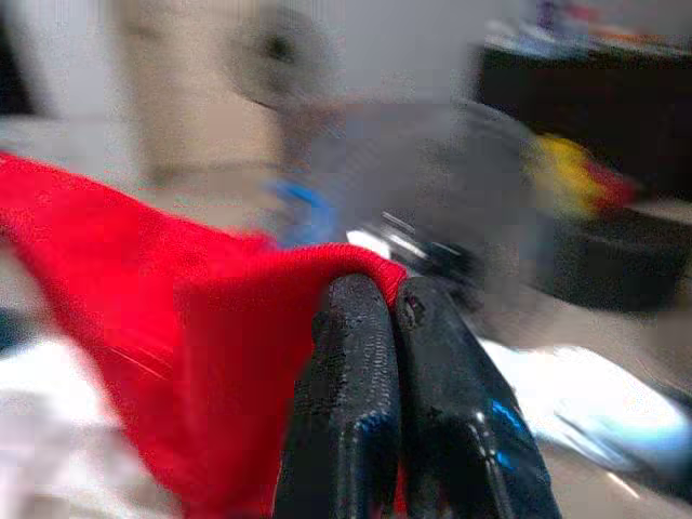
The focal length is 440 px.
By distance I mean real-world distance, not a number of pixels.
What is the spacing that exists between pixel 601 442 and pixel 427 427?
0.25m

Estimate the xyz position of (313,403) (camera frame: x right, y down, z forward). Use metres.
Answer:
(-0.005, 0.020, 0.059)

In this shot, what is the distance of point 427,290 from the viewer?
78 mm

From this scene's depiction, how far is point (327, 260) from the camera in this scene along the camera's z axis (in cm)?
9.3

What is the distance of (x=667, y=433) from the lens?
0.802 ft

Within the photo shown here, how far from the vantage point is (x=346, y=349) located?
65 mm

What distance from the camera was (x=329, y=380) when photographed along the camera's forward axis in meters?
0.06

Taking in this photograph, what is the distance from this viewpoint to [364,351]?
0.212 feet

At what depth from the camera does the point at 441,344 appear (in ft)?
0.21

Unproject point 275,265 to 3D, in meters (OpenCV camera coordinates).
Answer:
(-0.016, 0.002, 0.097)

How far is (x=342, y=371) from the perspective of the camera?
0.201 ft

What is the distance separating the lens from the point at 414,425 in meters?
0.06

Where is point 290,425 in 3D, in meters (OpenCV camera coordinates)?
(-0.008, 0.023, 0.060)
